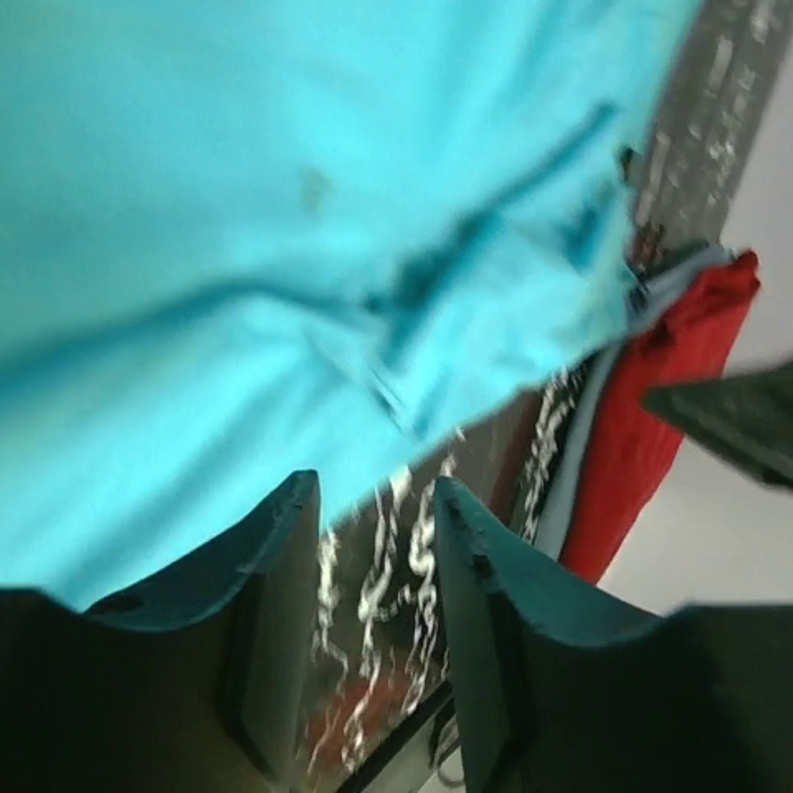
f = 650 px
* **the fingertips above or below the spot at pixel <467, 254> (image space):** below
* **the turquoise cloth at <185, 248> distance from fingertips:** 71 millimeters
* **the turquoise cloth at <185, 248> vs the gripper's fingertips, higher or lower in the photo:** higher
